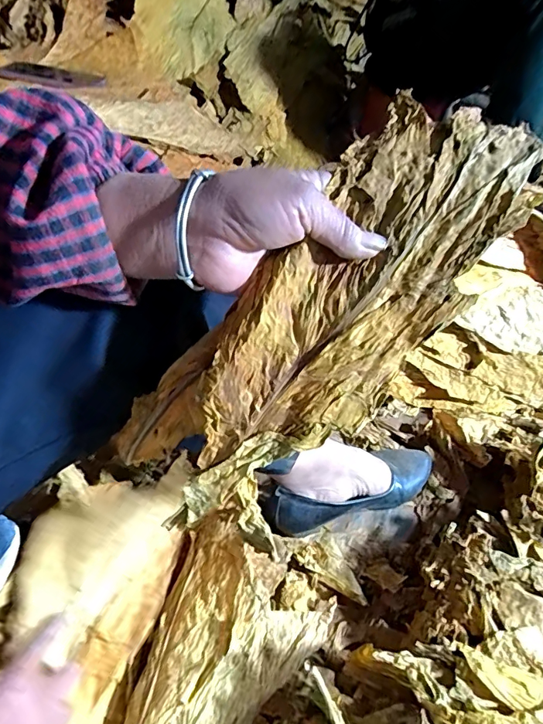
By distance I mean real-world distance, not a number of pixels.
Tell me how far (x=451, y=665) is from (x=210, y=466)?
0.31 metres

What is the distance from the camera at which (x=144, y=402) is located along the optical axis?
0.31m

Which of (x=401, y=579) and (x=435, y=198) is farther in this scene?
(x=401, y=579)

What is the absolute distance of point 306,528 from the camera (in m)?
0.55

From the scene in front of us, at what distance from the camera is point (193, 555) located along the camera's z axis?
0.52 m

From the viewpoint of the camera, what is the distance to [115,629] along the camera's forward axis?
0.46 meters

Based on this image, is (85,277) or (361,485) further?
(361,485)

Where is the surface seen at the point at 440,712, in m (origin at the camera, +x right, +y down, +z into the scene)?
(0.138, 0.286, 0.356)

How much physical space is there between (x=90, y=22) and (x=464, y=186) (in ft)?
3.23

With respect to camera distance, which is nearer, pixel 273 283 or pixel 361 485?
pixel 273 283

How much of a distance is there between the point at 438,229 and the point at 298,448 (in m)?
0.16

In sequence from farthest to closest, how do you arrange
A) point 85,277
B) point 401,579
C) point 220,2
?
1. point 220,2
2. point 401,579
3. point 85,277

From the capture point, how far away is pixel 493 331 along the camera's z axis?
0.65 m

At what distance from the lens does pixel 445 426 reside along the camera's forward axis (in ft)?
2.07

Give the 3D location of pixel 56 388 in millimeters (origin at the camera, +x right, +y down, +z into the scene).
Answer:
(-146, 18, 307)

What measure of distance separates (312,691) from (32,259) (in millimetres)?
460

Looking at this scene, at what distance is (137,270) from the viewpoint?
10.53 inches

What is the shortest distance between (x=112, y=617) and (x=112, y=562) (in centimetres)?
5.4

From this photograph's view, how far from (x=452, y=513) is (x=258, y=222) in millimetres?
516

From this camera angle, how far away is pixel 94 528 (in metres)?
0.44

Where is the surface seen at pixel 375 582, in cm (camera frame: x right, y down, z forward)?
(13.1, 27.9, 55.5)

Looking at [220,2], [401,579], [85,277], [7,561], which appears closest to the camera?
[85,277]

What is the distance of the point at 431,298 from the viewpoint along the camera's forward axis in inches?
10.26
